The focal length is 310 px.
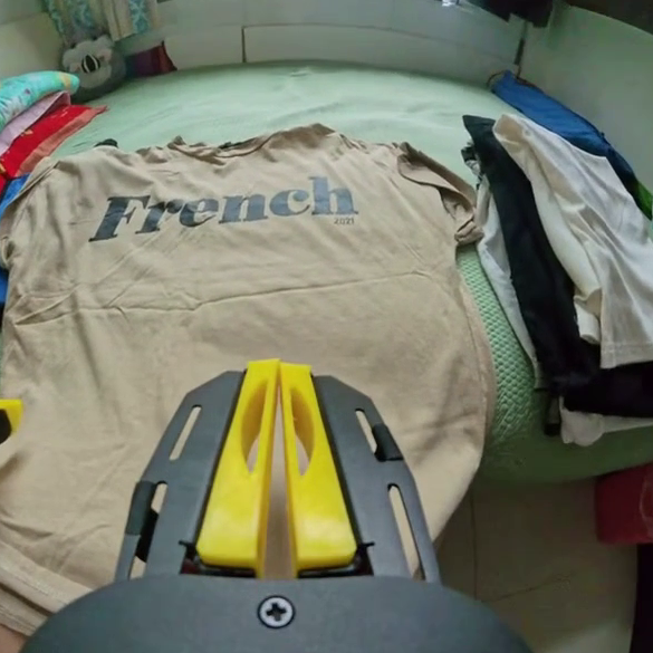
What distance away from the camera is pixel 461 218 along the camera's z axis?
0.371m

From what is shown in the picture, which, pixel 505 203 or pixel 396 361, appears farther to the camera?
pixel 505 203

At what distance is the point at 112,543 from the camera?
14.9 centimetres

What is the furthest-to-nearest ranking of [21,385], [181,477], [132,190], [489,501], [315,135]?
1. [489,501]
2. [315,135]
3. [132,190]
4. [21,385]
5. [181,477]

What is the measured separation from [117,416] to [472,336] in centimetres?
31.2

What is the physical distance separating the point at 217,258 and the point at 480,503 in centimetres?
72.3

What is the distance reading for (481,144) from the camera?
1.096ft

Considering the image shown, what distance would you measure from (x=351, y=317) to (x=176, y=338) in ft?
0.508

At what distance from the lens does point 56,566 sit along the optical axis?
0.127m

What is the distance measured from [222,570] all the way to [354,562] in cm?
2.8

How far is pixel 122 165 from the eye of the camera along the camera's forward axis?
0.400m

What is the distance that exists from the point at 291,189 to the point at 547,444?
41.5 cm

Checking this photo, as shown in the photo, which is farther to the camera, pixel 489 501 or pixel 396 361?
pixel 489 501

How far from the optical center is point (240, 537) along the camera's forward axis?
0.054m

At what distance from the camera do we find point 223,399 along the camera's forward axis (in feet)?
0.299

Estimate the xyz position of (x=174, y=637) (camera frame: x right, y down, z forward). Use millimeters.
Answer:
(-23, 48, 29)

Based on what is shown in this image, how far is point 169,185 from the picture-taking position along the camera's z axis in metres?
0.398

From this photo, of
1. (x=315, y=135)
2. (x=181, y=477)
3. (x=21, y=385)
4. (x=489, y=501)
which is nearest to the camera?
(x=181, y=477)

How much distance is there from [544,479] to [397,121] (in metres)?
0.698

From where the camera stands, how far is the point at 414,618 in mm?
37

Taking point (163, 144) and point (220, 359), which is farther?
point (163, 144)

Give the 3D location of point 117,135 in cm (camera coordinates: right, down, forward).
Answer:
(-49.1, -49.8, 60.0)

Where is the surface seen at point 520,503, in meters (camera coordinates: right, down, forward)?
(0.481, 0.397, 0.595)
